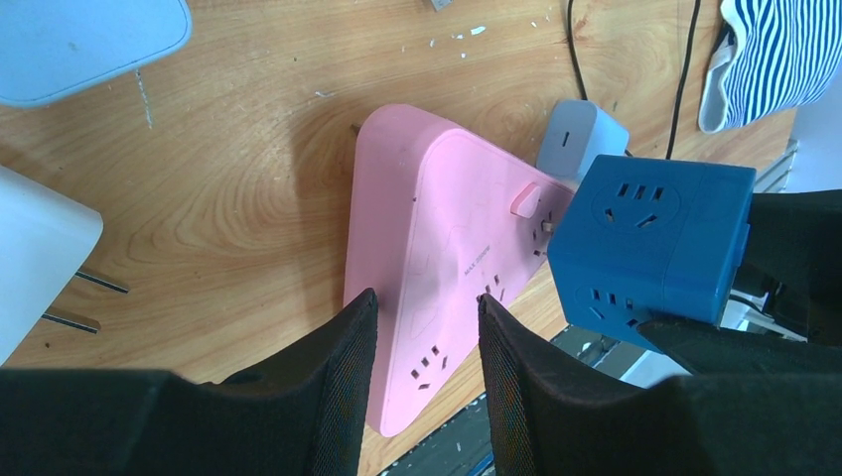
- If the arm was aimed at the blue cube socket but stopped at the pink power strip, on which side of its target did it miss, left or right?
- left
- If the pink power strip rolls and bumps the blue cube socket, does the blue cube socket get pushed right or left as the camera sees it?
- right
